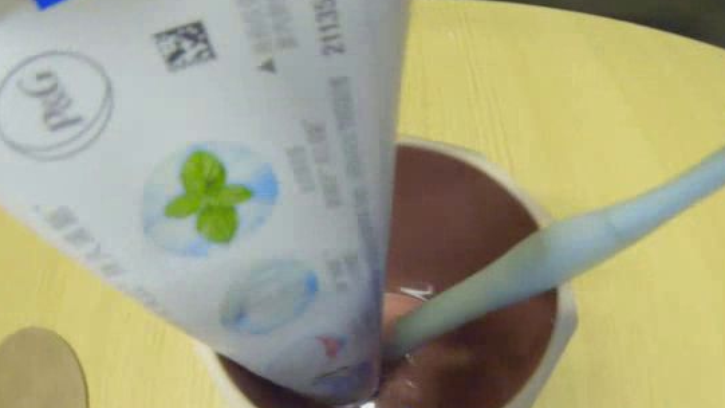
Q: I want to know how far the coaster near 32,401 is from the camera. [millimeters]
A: The depth is 145 millimeters.
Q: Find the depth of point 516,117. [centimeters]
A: That's 23.7 centimeters.
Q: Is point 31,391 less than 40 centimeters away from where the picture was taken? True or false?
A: True.
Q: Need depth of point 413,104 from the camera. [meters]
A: It's roughly 0.249 meters from the lens.
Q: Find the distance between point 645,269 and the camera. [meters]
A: I'd say 0.175 meters.
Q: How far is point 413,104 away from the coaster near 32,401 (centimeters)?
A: Looks like 28.1 centimeters.
